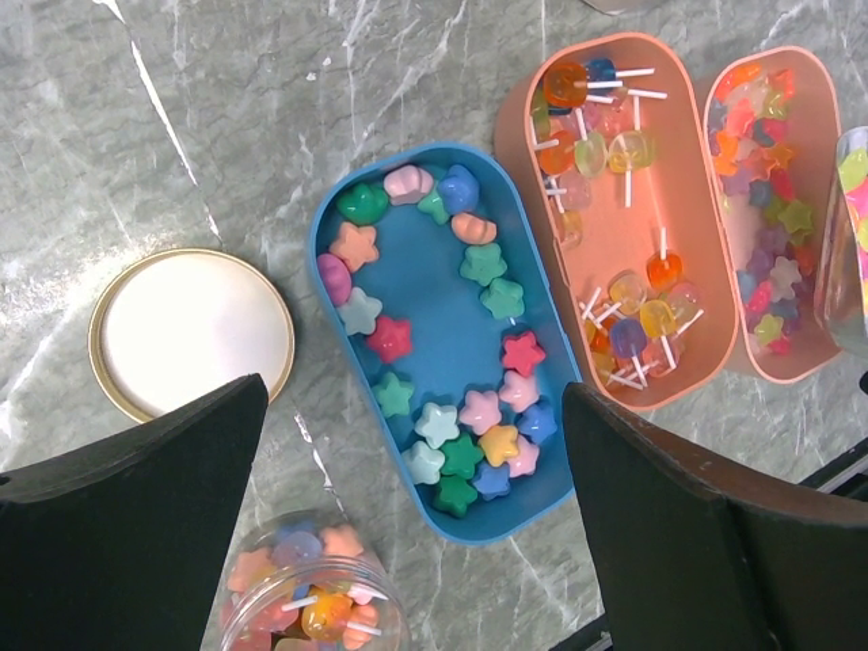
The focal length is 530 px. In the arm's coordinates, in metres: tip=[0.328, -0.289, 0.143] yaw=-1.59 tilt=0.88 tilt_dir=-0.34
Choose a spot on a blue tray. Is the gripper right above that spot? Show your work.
Blue tray: pixel (421, 288)
Going straight down, the gripper lands at: (350, 357)
Offset right in the picture ≈ 0.043 m
Offset up in the picture ≈ 0.031 m
Picture right, in the arm's axes = (cos(yaw), sin(yaw)) = (cos(-1.59), sin(-1.59)) = (-0.019, -1.000)
Picture up, in the arm's axes = (-sin(yaw), cos(yaw)) = (1.000, -0.019)
Move = offset right × picture right + offset up × picture up = 0.043 × (-0.019, -1.000) + 0.031 × (1.000, -0.019) = (0.030, -0.044) m
Goal = tip + move = (0.328, -0.289) + (0.030, -0.044) = (0.358, -0.333) m
Length of the move = √(0.030² + (-0.044)²) = 0.053 m
Lined up (within 0.02 m)? 0.053 ≥ 0.02, so no
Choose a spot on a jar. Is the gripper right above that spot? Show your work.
Jar: pixel (273, 613)
Going straight down, the gripper lands at: (350, 357)
Offset right in the picture ≈ -0.034 m
Offset up in the picture ≈ -0.113 m
Picture right, in the arm's axes = (cos(yaw), sin(yaw)) = (cos(-1.59), sin(-1.59)) = (-0.019, -1.000)
Picture up, in the arm's axes = (-sin(yaw), cos(yaw)) = (1.000, -0.019)
Move = offset right × picture right + offset up × picture up = -0.034 × (-0.019, -1.000) + (-0.113) × (1.000, -0.019) = (-0.112, 0.036) m
Goal = tip + move = (0.328, -0.289) + (-0.112, 0.036) = (0.216, -0.253) m
Length of the move = √((-0.112)² + 0.036²) = 0.118 m
Lined up (within 0.02 m)? 0.118 ≥ 0.02, so no
